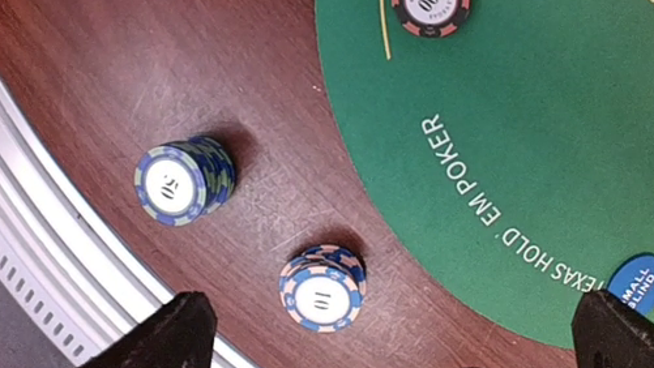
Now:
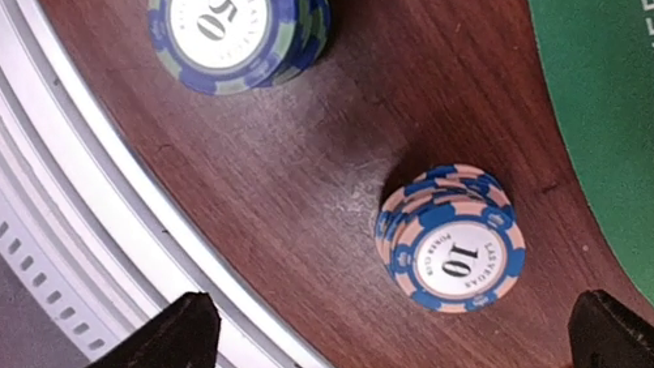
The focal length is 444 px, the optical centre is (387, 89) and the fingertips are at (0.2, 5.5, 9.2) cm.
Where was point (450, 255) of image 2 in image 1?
[315, 297]
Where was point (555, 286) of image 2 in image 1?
[414, 316]
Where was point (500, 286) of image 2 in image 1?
[350, 313]
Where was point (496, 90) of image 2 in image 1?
[336, 199]
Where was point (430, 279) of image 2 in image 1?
[307, 312]
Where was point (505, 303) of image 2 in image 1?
[379, 329]
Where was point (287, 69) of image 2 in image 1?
[213, 204]
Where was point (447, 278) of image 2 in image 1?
[317, 311]
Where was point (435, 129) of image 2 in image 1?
[305, 226]
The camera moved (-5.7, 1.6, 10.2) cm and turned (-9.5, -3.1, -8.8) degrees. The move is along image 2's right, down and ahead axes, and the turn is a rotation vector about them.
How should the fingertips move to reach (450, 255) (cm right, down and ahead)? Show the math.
In image 1: (315, 297)
Lens distortion: too large to triangulate
Depth by eye ≈ 12.3 cm
Right of the camera ≈ 1.8 cm
Down from the camera ≈ 4.8 cm
From the fingertips = (right, down, depth) - fingertips = (1.8, 4.8, 12.3) - (0.2, 5.5, 9.2) = (1.6, -0.7, 3.1) cm
Between the fingers? no
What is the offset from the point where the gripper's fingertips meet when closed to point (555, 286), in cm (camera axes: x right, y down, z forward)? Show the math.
In image 1: (414, 316)
Lens distortion: too large to triangulate
Depth by eye ≈ 15.8 cm
Right of the camera ≈ 6.8 cm
Down from the camera ≈ 7.9 cm
From the fingertips = (right, down, depth) - fingertips = (6.8, 7.9, 15.8) - (0.2, 5.5, 9.2) = (6.6, 2.4, 6.6) cm
Between the fingers? no
